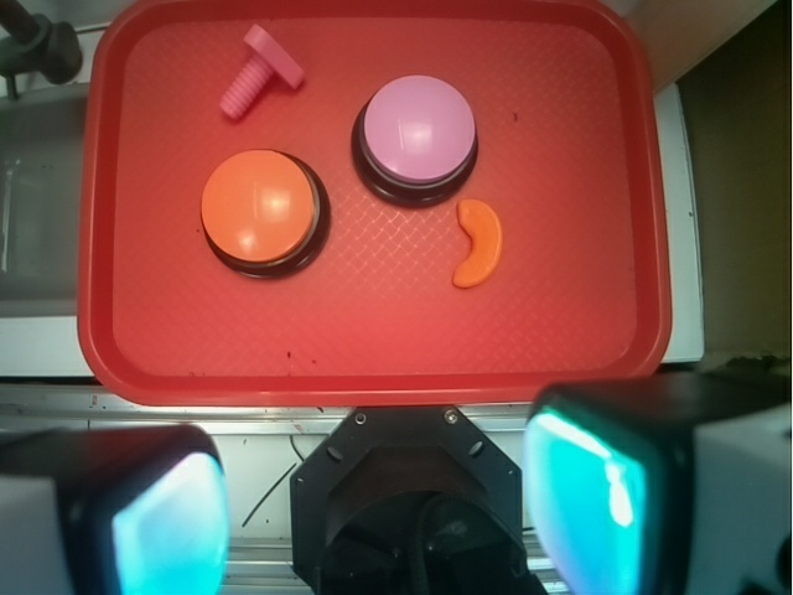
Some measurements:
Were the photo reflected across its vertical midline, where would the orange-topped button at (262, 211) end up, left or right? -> right
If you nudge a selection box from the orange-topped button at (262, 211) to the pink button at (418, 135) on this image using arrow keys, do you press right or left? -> right
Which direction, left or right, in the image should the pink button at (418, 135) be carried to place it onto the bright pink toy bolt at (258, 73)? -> left
